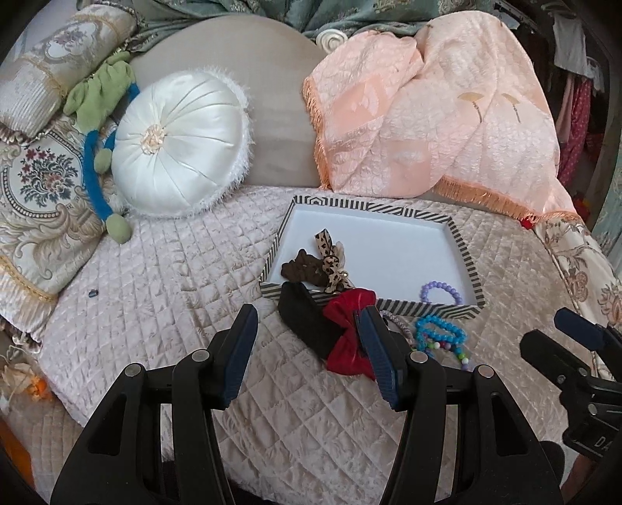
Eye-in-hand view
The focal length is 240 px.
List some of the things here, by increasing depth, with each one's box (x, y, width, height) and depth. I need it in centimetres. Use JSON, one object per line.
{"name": "blue bead bracelet", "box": [414, 315, 55, 55], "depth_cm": 27.4}
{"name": "blue bead bracelet", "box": [420, 281, 43, 24], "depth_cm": 32.1}
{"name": "brown scrunchie", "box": [281, 249, 47, 38], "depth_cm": 34.7}
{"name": "round white pillow", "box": [112, 70, 138, 147], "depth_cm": 41.2}

